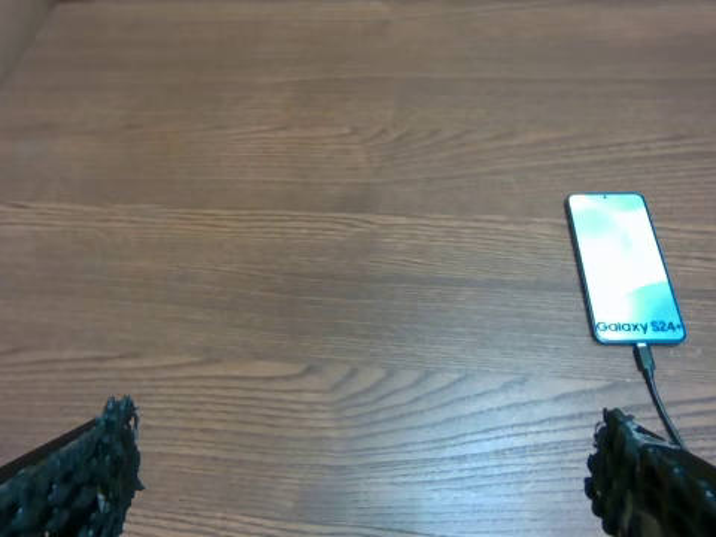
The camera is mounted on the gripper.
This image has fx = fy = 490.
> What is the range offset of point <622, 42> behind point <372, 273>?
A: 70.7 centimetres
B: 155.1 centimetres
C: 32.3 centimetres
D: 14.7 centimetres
D
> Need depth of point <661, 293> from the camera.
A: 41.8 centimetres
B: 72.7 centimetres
A
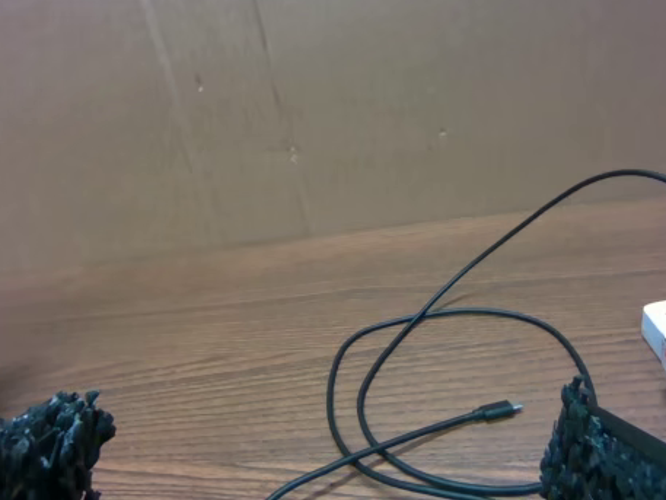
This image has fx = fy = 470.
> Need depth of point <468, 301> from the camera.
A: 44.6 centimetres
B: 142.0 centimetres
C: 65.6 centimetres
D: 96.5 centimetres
A
